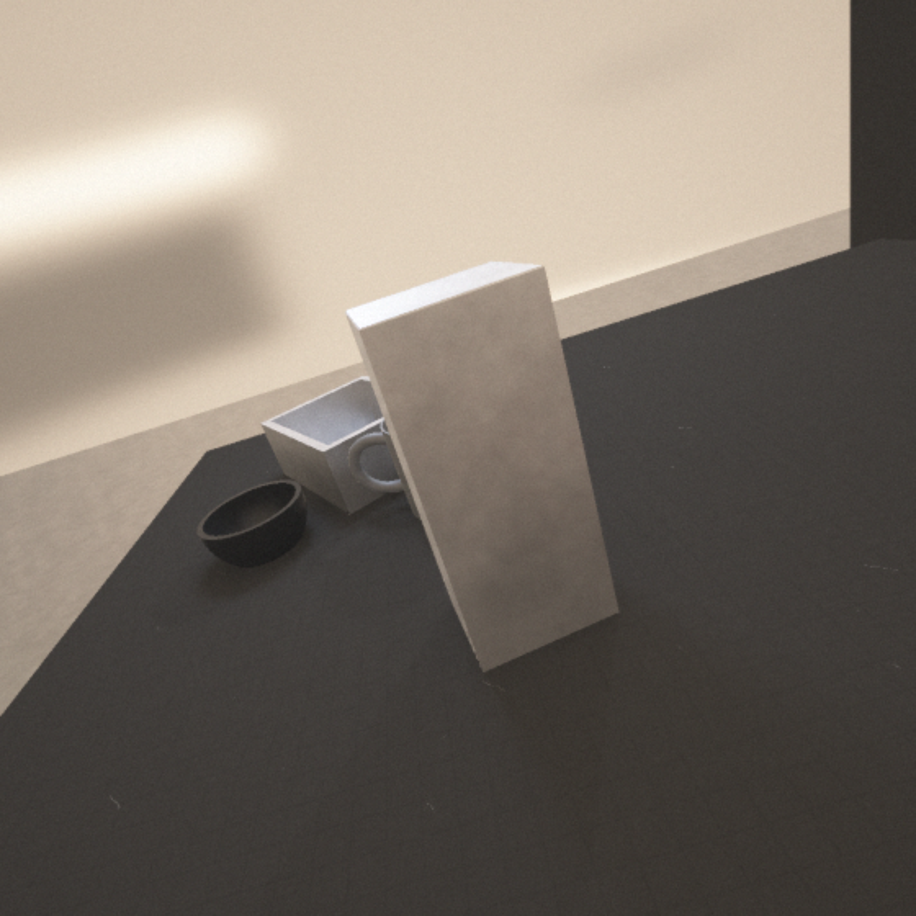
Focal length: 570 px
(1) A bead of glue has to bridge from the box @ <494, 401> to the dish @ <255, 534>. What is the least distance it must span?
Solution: 16.7 cm
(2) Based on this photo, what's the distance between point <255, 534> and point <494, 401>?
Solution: 27.1 cm
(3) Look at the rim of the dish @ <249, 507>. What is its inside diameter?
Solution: 7.9 cm
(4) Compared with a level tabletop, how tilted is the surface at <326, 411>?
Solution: 90°
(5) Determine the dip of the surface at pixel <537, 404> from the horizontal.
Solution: 90°
